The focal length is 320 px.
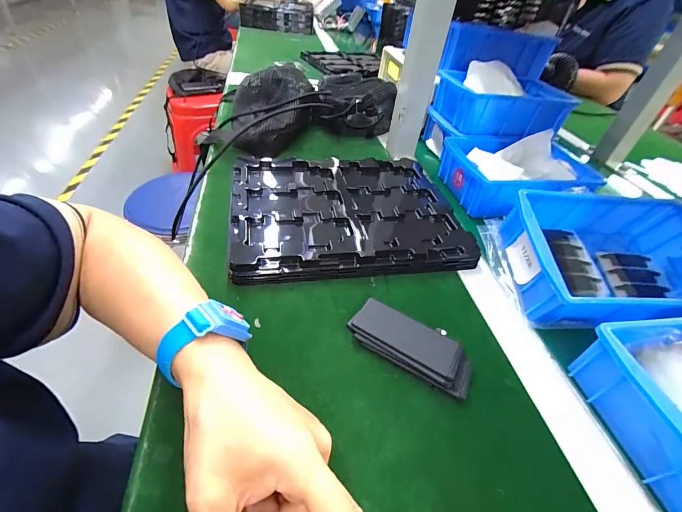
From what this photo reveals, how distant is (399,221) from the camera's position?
0.41m

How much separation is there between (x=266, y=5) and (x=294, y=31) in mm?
202

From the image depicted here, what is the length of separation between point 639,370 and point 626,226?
9.52 inches

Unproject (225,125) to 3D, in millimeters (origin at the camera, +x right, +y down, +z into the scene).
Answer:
(-188, -211, 525)

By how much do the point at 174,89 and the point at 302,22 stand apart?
0.63 m

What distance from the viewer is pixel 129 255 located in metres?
0.28

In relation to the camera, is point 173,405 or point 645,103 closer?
point 173,405

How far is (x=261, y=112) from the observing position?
1.690 feet

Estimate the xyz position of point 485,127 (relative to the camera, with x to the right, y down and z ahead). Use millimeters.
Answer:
(230, -206, 519)

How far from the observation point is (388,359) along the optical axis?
28.0 cm

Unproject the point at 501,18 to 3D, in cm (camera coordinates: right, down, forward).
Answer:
(29.5, -43.6, 59.6)

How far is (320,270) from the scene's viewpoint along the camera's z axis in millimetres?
336

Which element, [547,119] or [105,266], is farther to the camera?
[547,119]

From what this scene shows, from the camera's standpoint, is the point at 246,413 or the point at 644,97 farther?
the point at 644,97

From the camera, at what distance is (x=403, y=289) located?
0.35m

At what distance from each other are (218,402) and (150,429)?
87 mm

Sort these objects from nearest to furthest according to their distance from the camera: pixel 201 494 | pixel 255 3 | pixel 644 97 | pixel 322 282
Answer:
1. pixel 201 494
2. pixel 322 282
3. pixel 644 97
4. pixel 255 3

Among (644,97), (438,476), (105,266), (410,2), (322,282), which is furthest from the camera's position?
(410,2)

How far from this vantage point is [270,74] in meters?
0.52

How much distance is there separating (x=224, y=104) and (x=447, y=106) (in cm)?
44.7

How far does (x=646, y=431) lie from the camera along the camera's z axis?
0.23 metres

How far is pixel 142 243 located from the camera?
0.968ft

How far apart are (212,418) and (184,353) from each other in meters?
0.05
